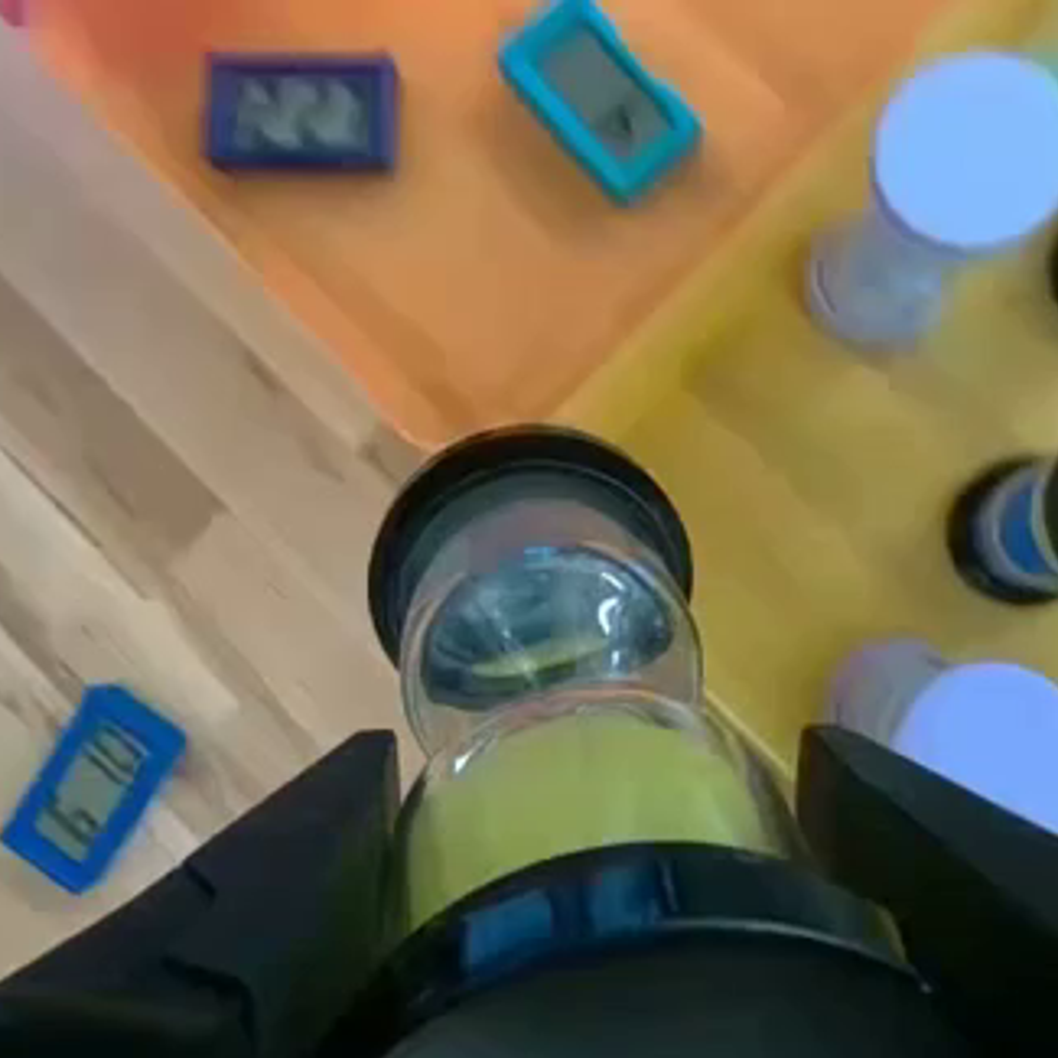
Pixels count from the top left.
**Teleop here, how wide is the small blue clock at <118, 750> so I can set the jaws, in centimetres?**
Around 3.6 centimetres

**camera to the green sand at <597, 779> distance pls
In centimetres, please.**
Around 8.2 centimetres

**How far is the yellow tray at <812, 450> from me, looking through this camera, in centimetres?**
Around 33.5 centimetres

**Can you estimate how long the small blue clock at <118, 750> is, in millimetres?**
Around 65 millimetres

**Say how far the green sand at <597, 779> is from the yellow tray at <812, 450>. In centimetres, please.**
Around 27.4 centimetres

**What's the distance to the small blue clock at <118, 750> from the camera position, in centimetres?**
Around 35.0 centimetres

